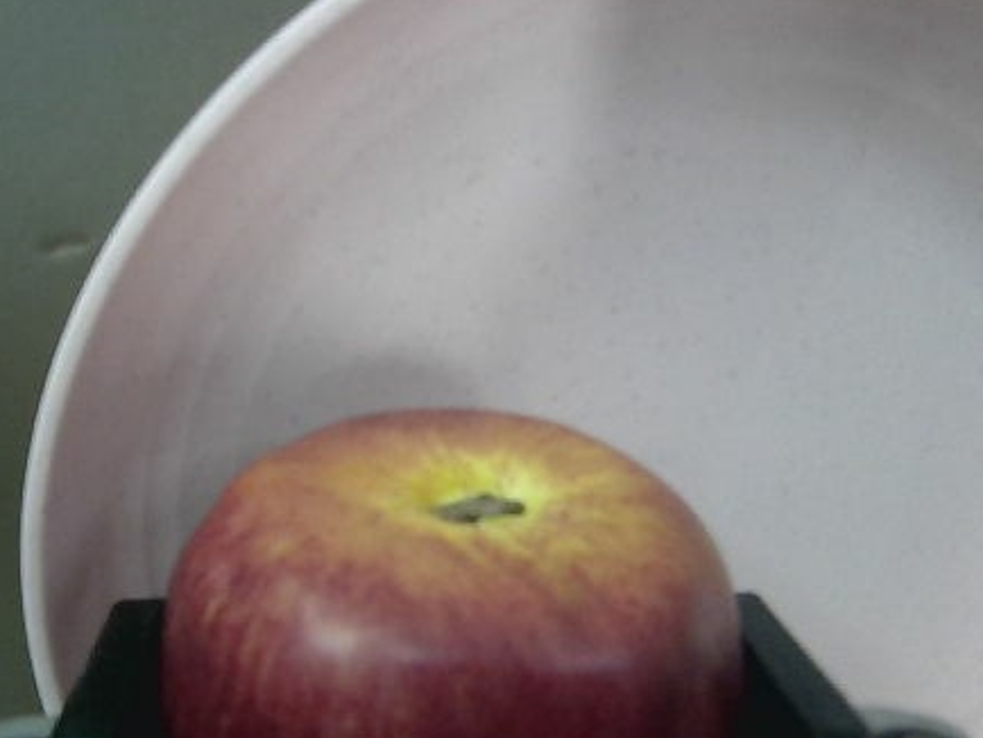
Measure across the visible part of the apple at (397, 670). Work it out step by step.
True size ≈ 6.7 cm
Endpoints: (161, 670), (739, 670)
Apparent size = 739 - 161 = 578 px
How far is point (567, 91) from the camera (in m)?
0.140
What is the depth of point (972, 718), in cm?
18.6
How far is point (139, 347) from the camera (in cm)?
13.9
